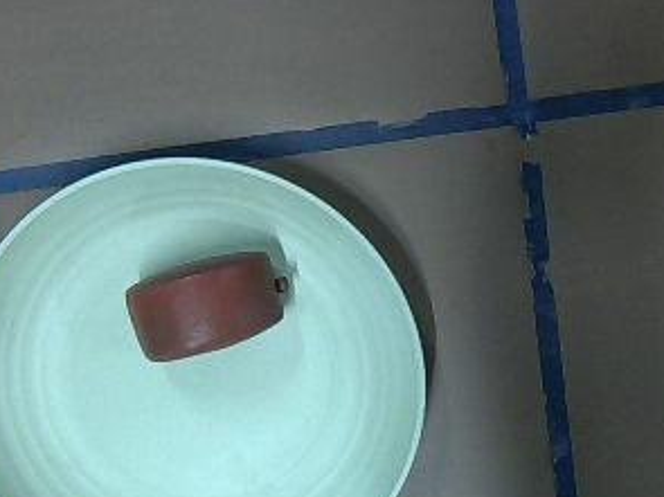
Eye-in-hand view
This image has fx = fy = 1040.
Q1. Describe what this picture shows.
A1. A reddish-brown object with a small peg-like bit on one end rests on a pale mint-green plate, on a greyish-brown surface with crossing strips of blue tape.

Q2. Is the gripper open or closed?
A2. The gripper isn't visible in this photo, so I can't tell.

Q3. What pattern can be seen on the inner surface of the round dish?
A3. Faint concentric rings

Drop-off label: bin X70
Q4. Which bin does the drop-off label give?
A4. The label gives bin X70.

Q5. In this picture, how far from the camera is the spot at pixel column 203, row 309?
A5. 43.3 cm

